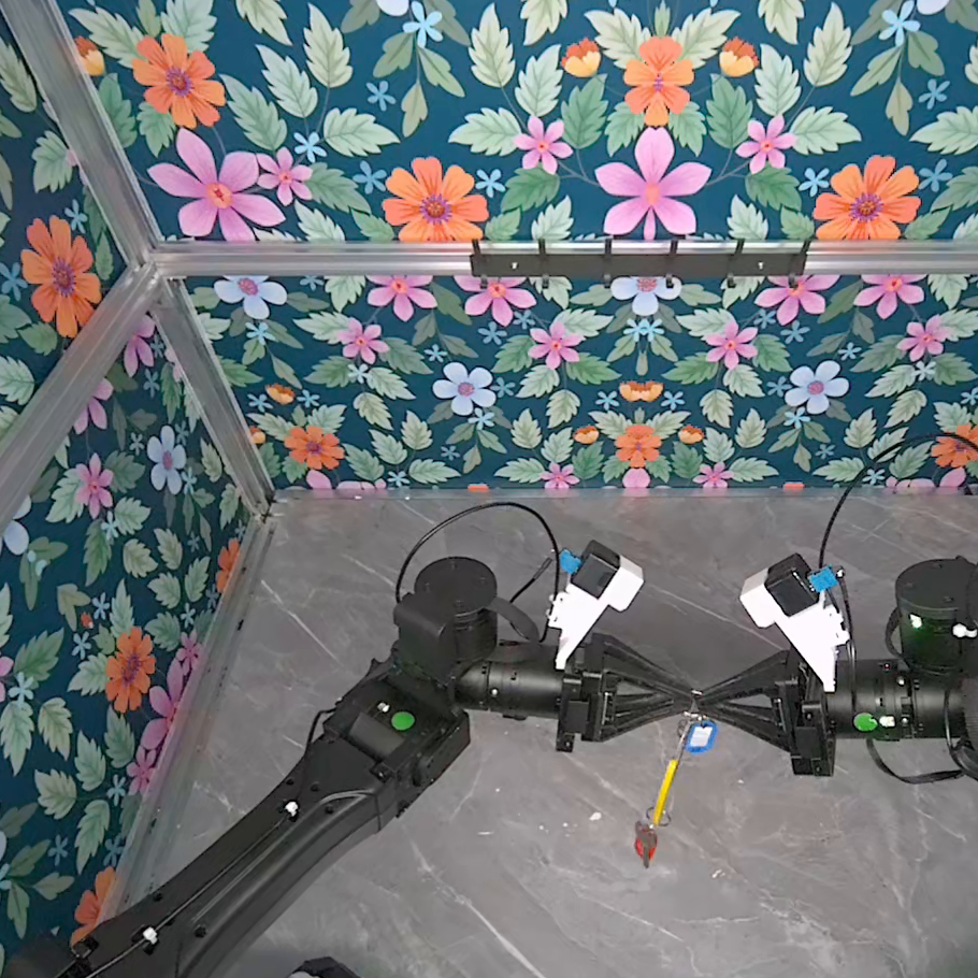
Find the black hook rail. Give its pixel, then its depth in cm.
(737, 262), 93.3 cm
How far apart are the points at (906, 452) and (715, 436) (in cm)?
30.0
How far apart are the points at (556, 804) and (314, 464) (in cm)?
66.3
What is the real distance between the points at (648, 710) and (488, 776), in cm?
40.7
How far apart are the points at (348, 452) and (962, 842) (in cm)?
98.3
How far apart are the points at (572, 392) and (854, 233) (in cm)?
42.0
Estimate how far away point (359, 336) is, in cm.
105.2
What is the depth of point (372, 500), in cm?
123.8
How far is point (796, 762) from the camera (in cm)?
55.5
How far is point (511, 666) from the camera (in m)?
0.589
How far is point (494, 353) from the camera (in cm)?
107.9
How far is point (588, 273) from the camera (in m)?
0.944
